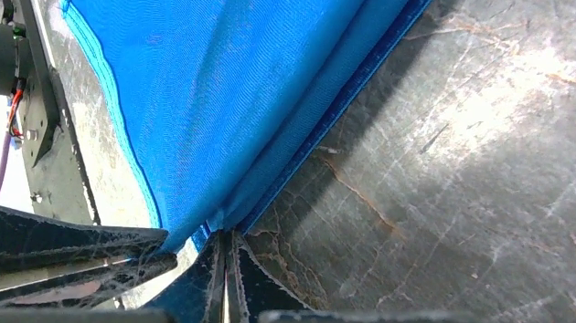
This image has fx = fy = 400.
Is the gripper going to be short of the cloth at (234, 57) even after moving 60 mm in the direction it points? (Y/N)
N
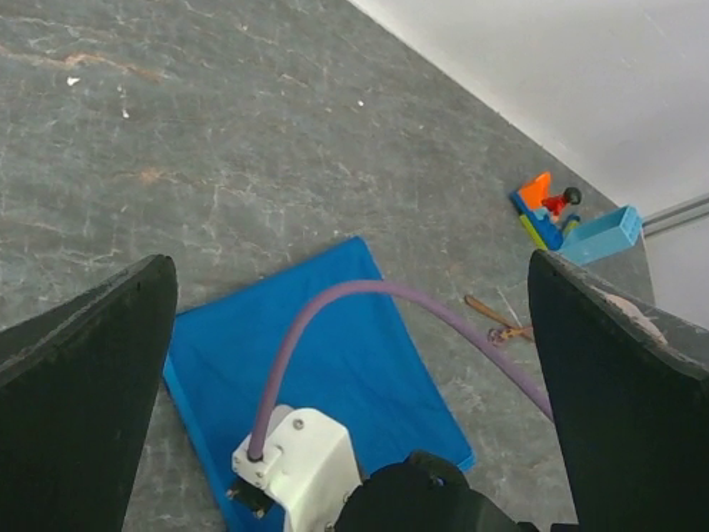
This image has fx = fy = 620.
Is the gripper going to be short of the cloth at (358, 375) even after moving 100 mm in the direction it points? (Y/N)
Y
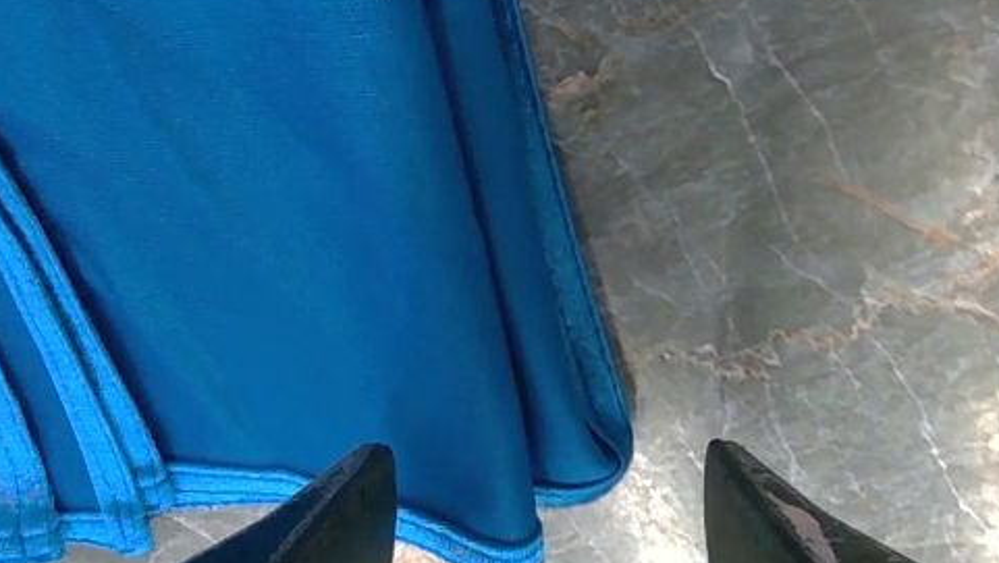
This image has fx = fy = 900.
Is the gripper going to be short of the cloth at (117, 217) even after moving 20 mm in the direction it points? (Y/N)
Y
